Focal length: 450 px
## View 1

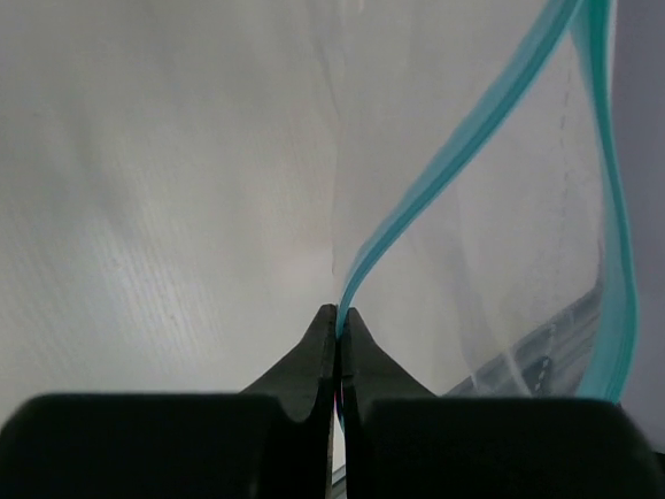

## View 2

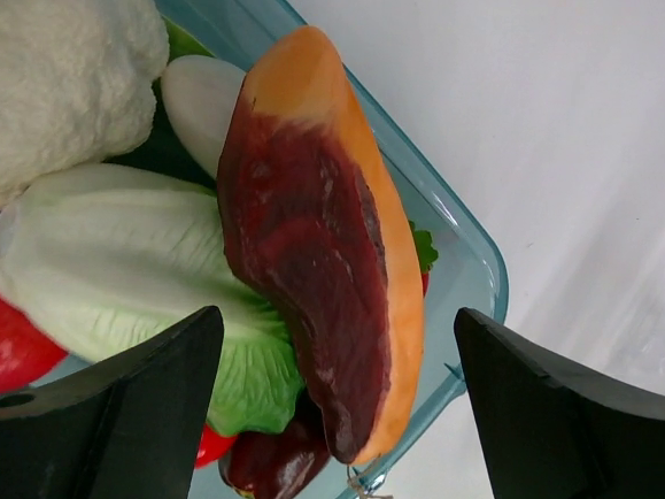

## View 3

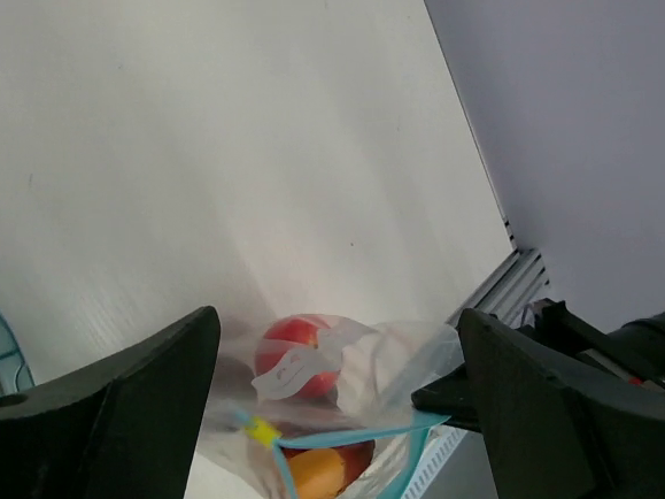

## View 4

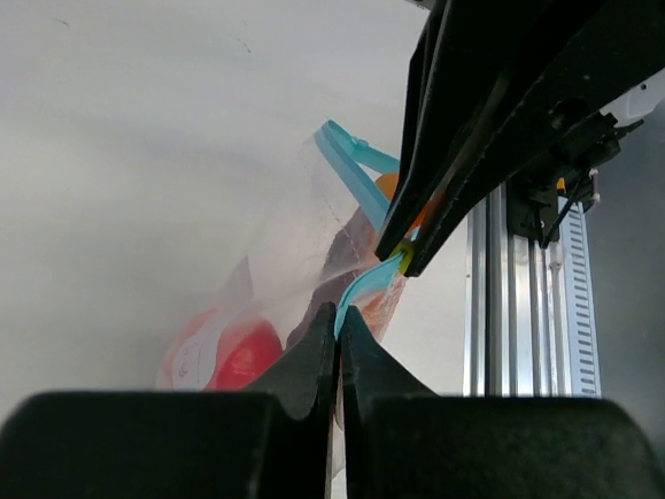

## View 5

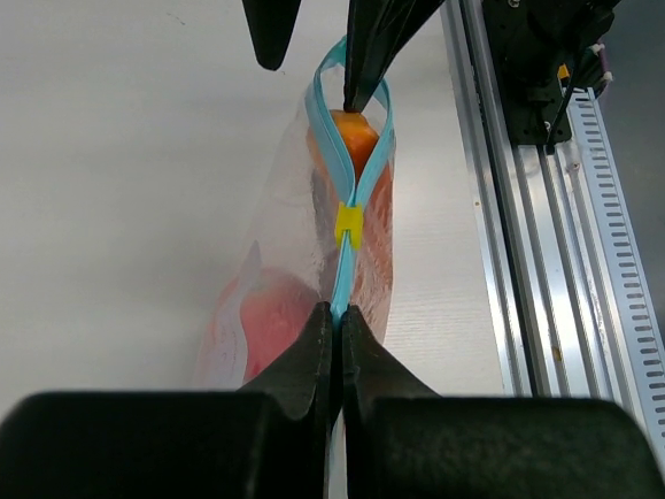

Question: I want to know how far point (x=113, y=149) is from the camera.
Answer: 0.44 m

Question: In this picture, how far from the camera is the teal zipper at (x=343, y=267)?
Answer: 0.14 m

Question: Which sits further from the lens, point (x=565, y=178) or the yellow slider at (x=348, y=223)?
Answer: Point (x=565, y=178)

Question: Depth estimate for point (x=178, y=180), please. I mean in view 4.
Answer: 0.45 m

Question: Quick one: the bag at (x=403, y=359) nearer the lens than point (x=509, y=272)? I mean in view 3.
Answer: Yes

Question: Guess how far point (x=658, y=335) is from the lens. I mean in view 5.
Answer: 0.43 m

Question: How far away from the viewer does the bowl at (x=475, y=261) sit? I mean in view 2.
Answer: 0.27 m

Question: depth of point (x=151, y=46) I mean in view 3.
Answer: 0.45 m

